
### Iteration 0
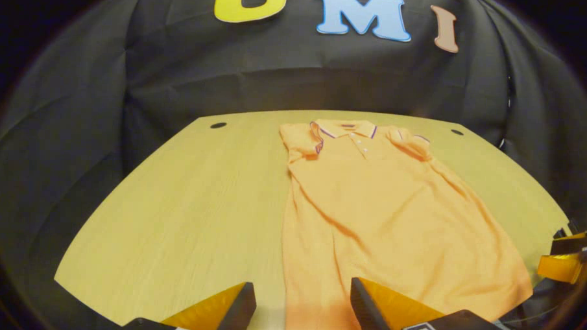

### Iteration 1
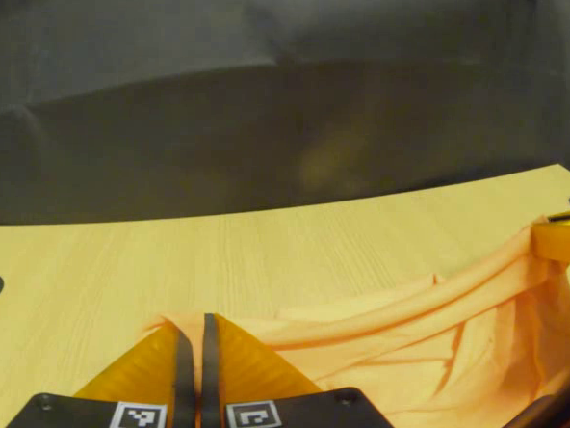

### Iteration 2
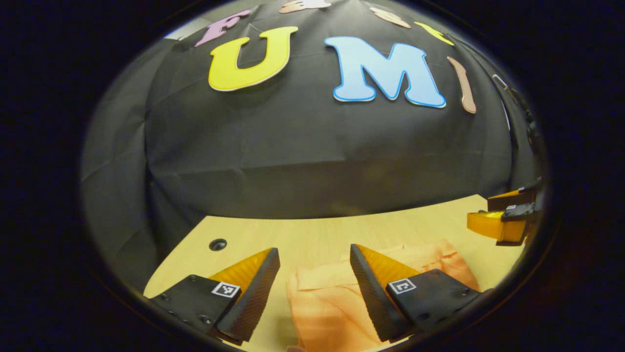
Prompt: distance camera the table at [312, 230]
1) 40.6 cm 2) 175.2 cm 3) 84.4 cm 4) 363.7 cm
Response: 1)

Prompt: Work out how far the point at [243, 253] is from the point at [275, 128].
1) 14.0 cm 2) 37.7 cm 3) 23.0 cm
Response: 2)

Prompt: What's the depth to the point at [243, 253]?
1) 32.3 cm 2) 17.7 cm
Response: 1)

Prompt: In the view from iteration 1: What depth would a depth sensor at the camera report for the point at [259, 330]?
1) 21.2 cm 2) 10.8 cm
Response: 1)

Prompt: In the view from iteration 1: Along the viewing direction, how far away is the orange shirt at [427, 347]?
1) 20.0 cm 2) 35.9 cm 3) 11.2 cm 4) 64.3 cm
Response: 1)

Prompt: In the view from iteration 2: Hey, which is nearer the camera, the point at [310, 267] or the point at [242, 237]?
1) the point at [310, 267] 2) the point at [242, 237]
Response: 1)

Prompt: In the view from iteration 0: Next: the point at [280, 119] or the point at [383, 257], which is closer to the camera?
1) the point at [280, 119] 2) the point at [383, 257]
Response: 2)

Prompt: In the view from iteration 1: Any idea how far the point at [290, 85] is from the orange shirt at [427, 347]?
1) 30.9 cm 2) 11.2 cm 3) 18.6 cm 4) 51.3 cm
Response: 1)

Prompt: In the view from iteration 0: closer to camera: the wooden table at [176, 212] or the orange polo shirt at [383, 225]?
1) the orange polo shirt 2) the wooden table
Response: 1)

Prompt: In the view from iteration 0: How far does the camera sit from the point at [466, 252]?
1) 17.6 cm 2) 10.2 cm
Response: 1)

